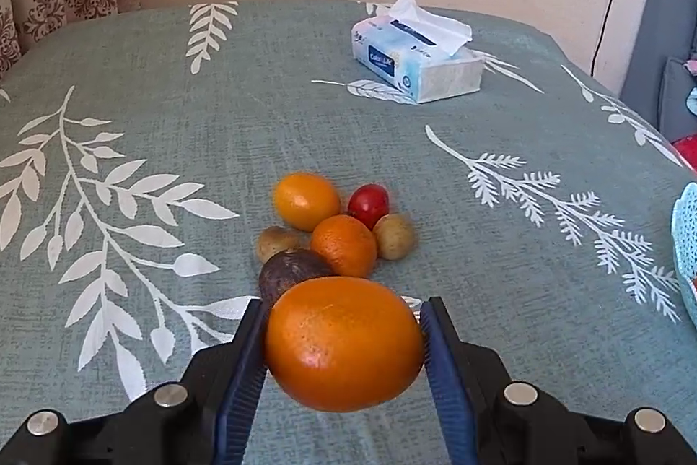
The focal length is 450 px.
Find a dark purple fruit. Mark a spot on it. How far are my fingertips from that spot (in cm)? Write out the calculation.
Where the fingertips would meet: at (344, 312), depth ≈ 13.1 cm
Dark purple fruit: at (287, 268), depth ≈ 23.5 cm
Forward = object depth - fingertip depth = 23.5 - 13.1 = 10.4 cm
Right of the fingertips ≈ -3.0 cm
Down from the fingertips ≈ 0.4 cm
Distance = √(forward² + right² + down²) = √(10.4² + (-3.0)² + 0.4²) = 10.8 cm
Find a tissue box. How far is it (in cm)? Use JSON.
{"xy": [384, 44], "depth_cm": 44.8}
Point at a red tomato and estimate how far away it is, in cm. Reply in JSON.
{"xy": [368, 203], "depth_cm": 29.1}
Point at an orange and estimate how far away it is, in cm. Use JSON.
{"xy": [343, 340], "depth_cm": 9.7}
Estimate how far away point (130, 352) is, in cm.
21.1
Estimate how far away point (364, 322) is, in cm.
10.0
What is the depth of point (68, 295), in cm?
23.1
